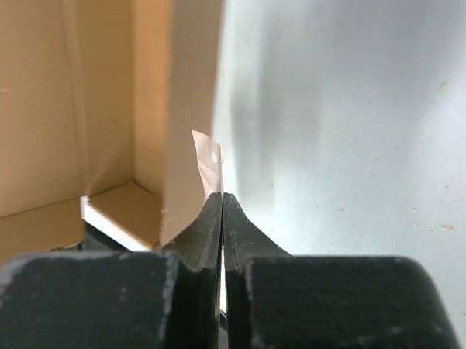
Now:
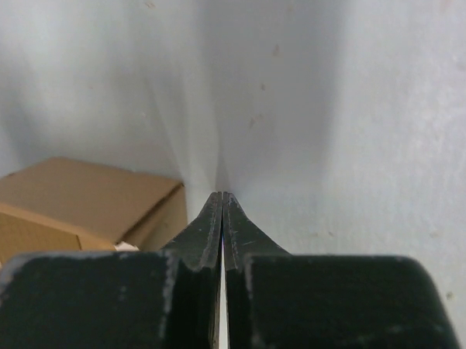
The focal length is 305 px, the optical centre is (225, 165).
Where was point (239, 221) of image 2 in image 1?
on the gripper
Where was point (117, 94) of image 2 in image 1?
out of view
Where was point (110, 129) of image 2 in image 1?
out of view
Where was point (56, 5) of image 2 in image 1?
out of view
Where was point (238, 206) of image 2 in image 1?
on the gripper
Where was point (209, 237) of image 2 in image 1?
on the gripper
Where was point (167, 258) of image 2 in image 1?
on the gripper
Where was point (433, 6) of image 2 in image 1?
out of view
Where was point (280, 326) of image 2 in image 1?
on the gripper
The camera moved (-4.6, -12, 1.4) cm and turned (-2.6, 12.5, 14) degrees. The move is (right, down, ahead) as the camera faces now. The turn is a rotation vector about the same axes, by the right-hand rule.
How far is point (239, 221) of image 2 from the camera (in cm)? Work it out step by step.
Match in image 1: it moves with the camera, so can't triangulate
Estimated depth ≈ 10.6 cm
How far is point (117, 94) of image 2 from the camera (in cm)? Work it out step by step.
Match in image 1: out of view, so can't triangulate
Estimated depth ≈ 15.1 cm
